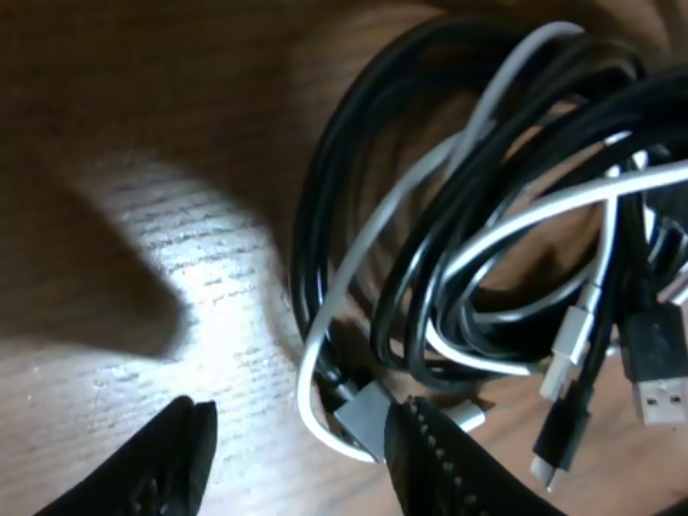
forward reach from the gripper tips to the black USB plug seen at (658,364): 33 millimetres
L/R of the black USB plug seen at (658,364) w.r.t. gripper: right
